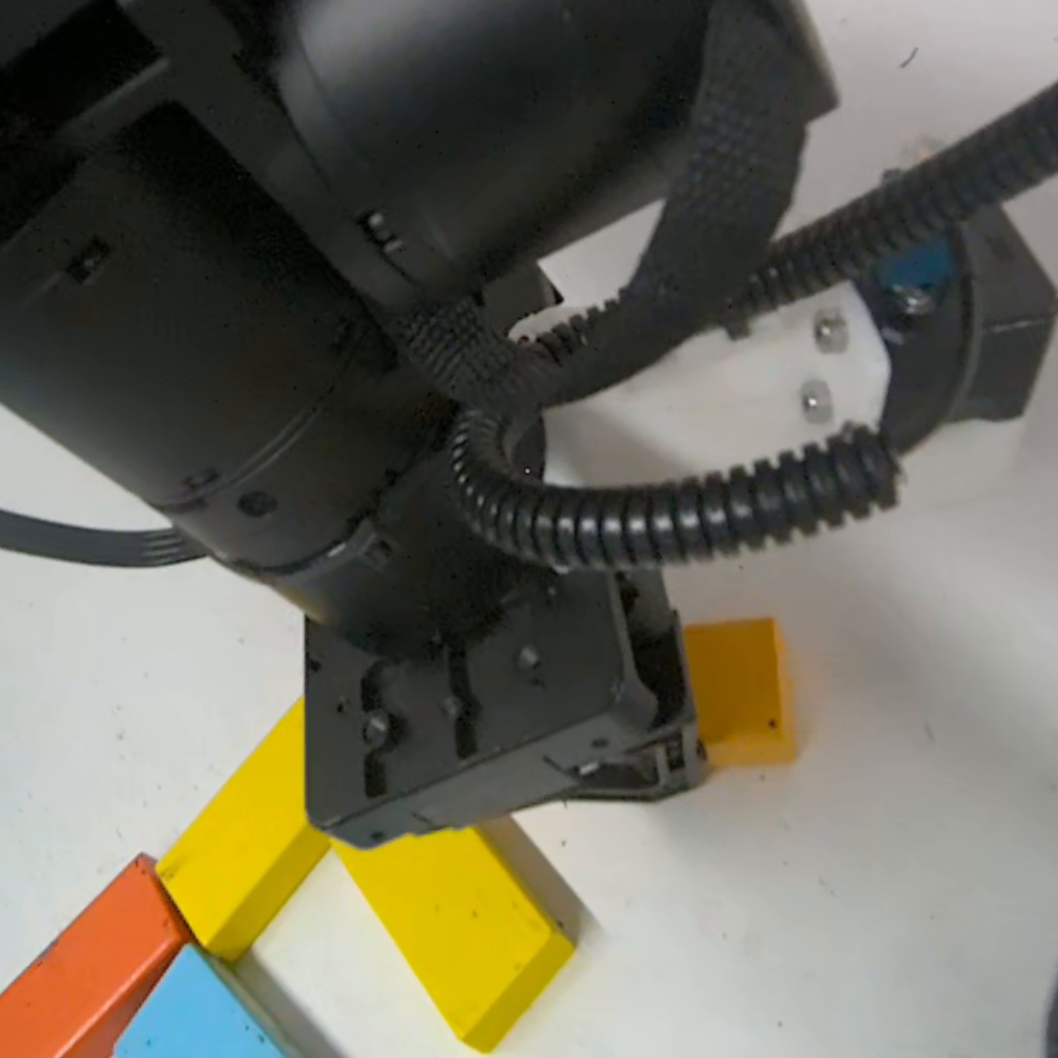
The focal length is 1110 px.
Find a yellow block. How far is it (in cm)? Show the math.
Location: (239, 863)
Endpoints: (215, 797), (307, 873)
Apparent span = √((307 - 215)² + (873 - 797)²) = 119 px
Actual span ≈ 3.2 cm
Depth = focal length × actual span / apparent span = 1110 × 3.2 / 119 = 29.8 cm
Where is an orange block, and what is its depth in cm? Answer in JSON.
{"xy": [43, 1035], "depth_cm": 28.2}
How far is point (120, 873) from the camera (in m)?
0.30
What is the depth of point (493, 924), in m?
0.25
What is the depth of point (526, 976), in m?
0.25
